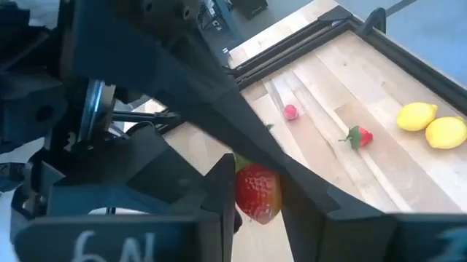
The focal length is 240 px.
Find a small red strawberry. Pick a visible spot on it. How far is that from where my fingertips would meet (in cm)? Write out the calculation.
Where the fingertips would meet: at (256, 171), depth ~ 10.9 cm
Small red strawberry: at (360, 137), depth ~ 39.0 cm
Ahead = object depth - fingertip depth = 39.0 - 10.9 = 28.1 cm
Right of the fingertips ~ 20.1 cm
Down from the fingertips ~ -0.9 cm
Straight-line distance = sqrt(ahead**2 + right**2 + down**2) = sqrt(28.1**2 + 20.1**2 + (-0.9)**2) = 34.6 cm
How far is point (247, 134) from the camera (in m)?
0.098
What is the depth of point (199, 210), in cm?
6.0
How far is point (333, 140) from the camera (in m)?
0.433
